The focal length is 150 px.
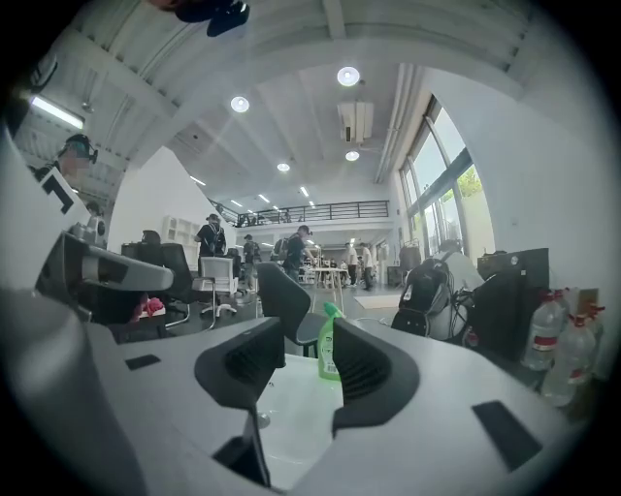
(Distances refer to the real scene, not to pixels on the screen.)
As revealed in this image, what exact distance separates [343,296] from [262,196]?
699.9 centimetres

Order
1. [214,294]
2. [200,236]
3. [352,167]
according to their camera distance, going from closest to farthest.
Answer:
[214,294], [200,236], [352,167]

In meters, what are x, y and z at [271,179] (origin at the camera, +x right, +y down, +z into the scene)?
(-1.967, -3.296, 6.897)

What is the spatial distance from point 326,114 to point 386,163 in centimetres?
273.2

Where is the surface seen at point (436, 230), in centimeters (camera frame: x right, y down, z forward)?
(315.0, -37.2, 299.4)

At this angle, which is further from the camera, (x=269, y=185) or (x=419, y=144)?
(x=269, y=185)

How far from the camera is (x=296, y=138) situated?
4.80 metres

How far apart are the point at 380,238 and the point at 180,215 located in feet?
24.45

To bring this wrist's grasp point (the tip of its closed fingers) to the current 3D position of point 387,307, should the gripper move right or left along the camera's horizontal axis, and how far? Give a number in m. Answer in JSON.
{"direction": "right", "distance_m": 1.456}

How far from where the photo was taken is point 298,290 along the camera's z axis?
2.129 feet

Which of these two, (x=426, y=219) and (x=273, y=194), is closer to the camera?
(x=426, y=219)

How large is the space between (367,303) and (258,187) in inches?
293.36

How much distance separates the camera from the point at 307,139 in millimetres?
4831

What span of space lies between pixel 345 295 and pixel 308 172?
5.67 meters

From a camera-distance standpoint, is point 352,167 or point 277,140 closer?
point 277,140

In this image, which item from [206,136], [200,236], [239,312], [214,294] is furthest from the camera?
[206,136]

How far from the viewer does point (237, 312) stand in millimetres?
2126

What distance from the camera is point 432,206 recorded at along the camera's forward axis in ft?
10.10

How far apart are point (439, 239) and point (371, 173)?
4539 mm

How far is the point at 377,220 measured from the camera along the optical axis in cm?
555.7

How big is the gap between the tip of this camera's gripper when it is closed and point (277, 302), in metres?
0.68

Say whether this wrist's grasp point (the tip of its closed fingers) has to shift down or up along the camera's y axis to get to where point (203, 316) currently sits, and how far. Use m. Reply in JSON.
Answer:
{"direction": "down", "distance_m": 1.005}

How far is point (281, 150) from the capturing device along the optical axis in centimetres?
535.1

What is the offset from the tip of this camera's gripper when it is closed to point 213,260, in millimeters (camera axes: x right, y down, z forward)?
(-1352, 163, 1741)

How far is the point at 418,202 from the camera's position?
3.57 meters

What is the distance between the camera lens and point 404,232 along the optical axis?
14.499 feet

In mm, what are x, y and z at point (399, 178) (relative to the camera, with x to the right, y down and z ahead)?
(3277, -2443, 4641)
